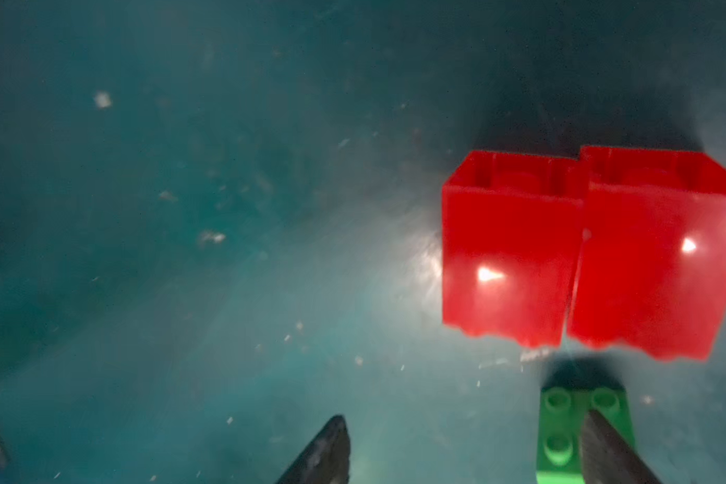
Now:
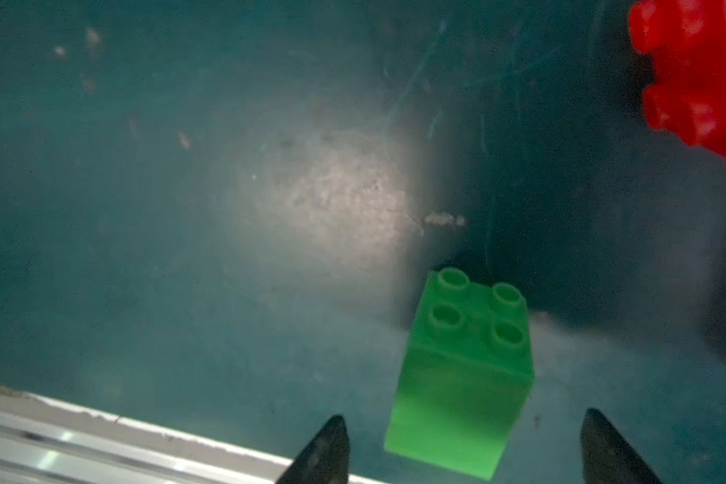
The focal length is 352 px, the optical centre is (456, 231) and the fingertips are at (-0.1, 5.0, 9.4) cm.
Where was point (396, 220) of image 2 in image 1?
[502, 366]
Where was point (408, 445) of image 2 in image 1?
out of view
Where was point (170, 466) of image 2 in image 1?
out of view
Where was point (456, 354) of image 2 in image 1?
[577, 479]
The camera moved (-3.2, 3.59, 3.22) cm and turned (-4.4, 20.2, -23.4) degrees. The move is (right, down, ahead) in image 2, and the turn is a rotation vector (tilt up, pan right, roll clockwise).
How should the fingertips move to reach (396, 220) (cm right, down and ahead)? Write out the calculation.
In image 1: (502, 366)
Lens distortion: small, but non-square pixels can throw off triangulation
Estimated depth: about 10.5 cm
Right of the camera = (x - centre x) * depth / focal length = (396 - 456) * 10.5 / 352 = -1.8 cm
Down from the camera = (y - centre y) * depth / focal length = (220 - 231) * 10.5 / 352 = -0.3 cm
From the fingertips = (right, down, depth) - fingertips = (-1.8, -0.3, 10.5) - (-0.1, 5.0, 9.4) = (-1.7, -5.3, 1.1) cm
If I closed now, would that point be between the fingertips? no
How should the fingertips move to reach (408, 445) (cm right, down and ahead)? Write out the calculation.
In image 1: out of view, so can't triangulate
Estimated depth: about 9.7 cm
Right of the camera: about -1.3 cm
Down from the camera: about 5.5 cm
From the fingertips = (right, down, depth) - fingertips = (-1.3, 5.5, 9.7) - (-0.1, 5.0, 9.4) = (-1.2, 0.5, 0.3) cm
If I closed now, would that point be between the fingertips? yes
